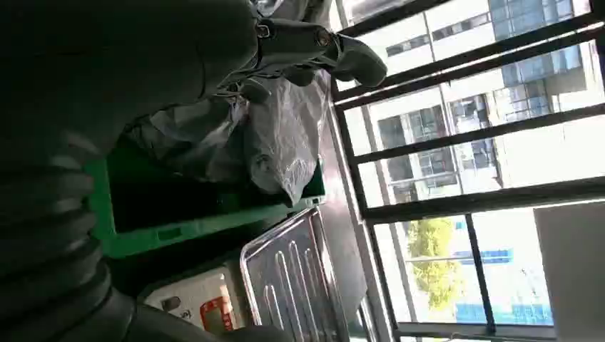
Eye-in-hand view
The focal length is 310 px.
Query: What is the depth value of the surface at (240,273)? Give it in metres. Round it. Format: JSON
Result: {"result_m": 0.28}
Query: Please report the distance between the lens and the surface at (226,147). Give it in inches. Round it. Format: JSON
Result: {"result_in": 10}
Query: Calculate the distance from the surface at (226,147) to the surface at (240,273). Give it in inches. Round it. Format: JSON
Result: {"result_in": 5}
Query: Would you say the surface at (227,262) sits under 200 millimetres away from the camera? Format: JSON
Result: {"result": false}
